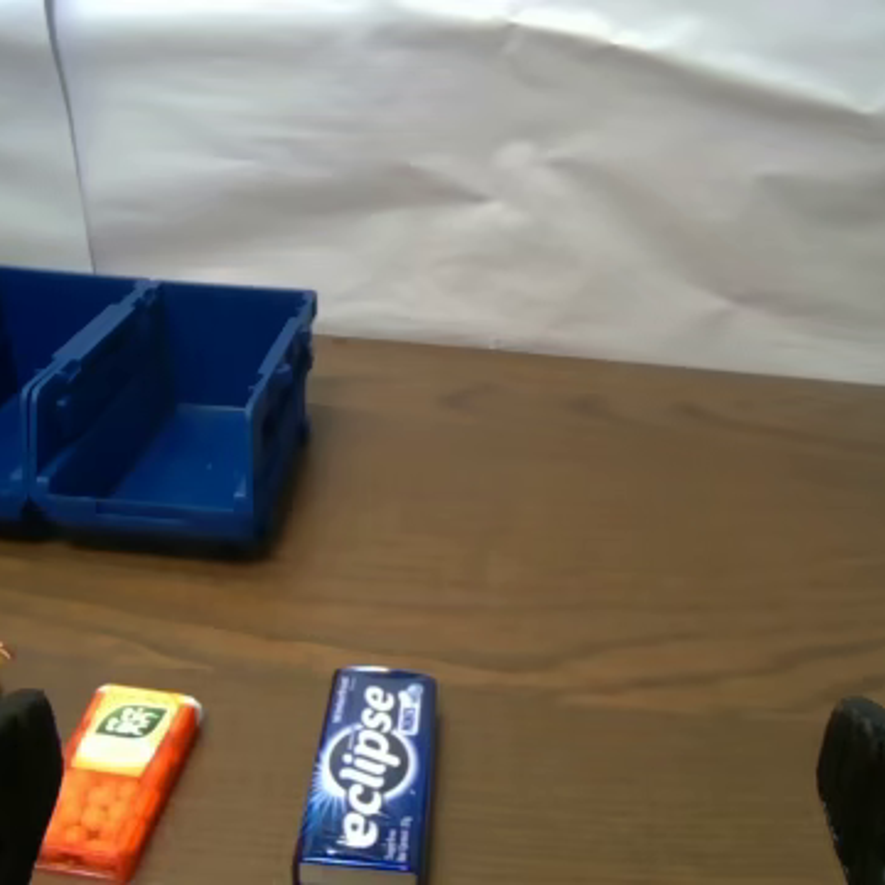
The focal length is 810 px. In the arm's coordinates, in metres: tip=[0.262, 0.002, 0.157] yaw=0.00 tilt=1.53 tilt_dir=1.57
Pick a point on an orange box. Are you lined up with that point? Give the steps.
Orange box: pixel (141, 723)
Spot straight below the gripper: below the image
Gap right in the image: about -0.097 m
Gap up in the image: about 0.119 m
Image right, in the arm's axes = (cos(yaw), sin(yaw)) = (cos(0.00), sin(0.00)) = (1.000, 0.000)
Image up, in the arm's axes = (-sin(yaw), cos(yaw)) = (0.000, 1.000)
Move = gap right * image right + gap up * image up = -0.097 * (1.000, 0.000) + 0.119 * (0.000, 1.000) = (-0.097, 0.119) m
Goal = tip + move = (0.262, 0.002) + (-0.097, 0.119) = (0.165, 0.121) m
Length of the move = sqrt((-0.097)^2 + 0.119^2) = 0.154 m
Lined up (within 0.02 m)? 0.154 >= 0.02, so no
